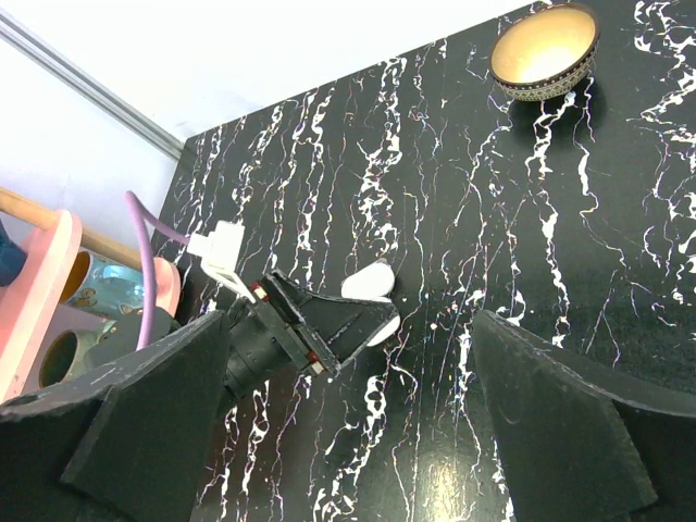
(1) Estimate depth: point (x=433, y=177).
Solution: About 53.3 cm
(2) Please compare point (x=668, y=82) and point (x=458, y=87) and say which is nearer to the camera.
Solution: Point (x=668, y=82)
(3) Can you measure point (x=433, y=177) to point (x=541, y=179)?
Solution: About 12.9 cm
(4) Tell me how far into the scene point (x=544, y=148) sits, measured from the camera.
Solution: About 46.8 cm
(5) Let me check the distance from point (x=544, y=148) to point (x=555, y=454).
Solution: About 44.9 cm
